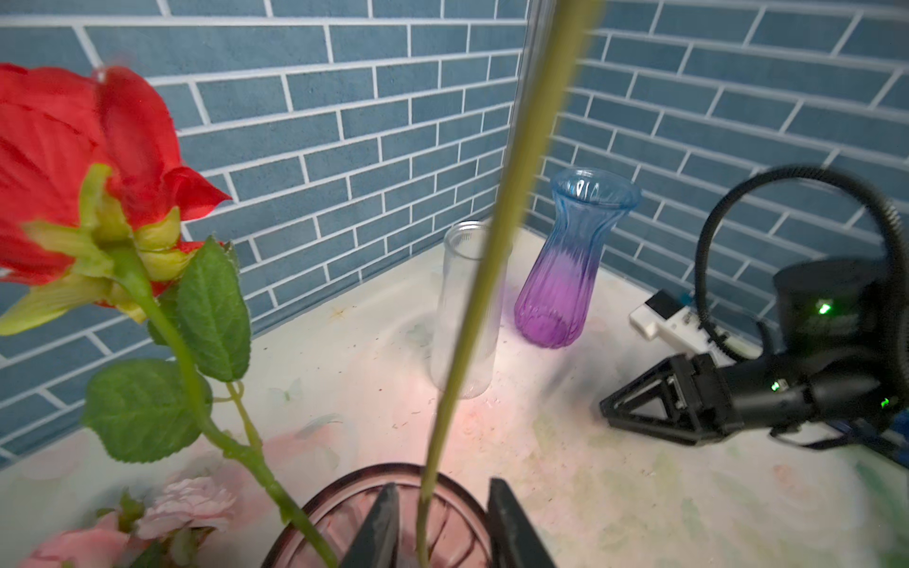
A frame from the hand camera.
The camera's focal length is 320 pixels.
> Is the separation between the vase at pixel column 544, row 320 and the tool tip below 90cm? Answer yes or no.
yes
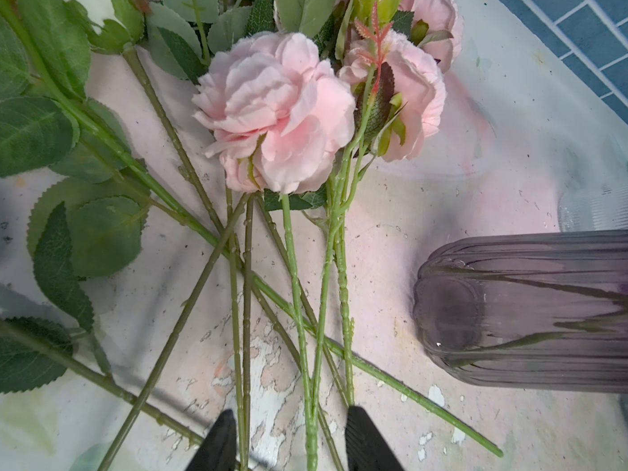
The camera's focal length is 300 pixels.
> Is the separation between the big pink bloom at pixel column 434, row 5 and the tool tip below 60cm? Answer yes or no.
yes
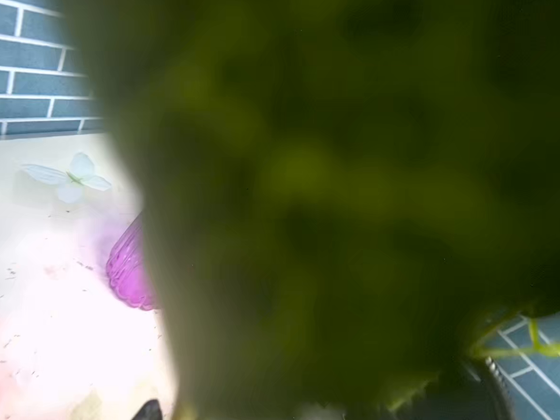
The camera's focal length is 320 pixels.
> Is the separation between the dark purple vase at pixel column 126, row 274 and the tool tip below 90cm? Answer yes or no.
yes
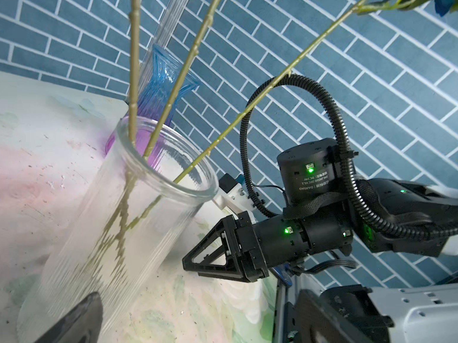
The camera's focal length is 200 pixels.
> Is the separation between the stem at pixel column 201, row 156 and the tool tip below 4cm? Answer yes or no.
no
